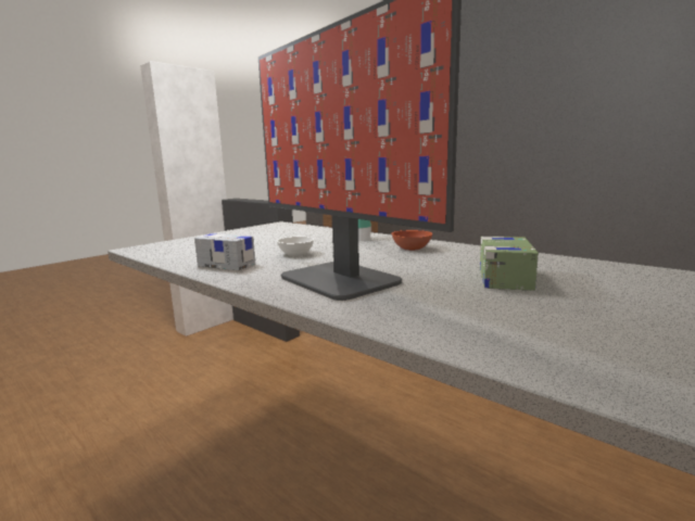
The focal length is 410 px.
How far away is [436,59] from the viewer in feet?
1.86

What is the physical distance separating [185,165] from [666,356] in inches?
89.42

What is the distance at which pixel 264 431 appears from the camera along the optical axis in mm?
1541

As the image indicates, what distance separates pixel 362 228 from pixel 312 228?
321 millimetres

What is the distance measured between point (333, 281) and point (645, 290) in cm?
56.0

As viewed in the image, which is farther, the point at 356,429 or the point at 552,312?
the point at 356,429

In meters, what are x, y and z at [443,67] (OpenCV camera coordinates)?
(0.131, -0.263, 0.561)

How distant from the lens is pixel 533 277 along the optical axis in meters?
0.74

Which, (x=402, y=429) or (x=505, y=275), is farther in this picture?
(x=402, y=429)

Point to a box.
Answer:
(508, 263)

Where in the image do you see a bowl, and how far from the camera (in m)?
(295,248), 1.040 m

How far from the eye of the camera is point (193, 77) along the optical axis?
2231 millimetres

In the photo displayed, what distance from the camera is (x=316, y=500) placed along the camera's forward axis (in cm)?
122.0

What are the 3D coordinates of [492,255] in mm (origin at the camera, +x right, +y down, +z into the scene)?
(264, -9, 748)

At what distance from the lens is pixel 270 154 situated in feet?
3.17

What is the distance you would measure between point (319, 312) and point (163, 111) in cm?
192.7

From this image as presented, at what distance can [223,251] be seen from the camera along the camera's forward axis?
947 mm

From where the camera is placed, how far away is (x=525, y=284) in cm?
74.6
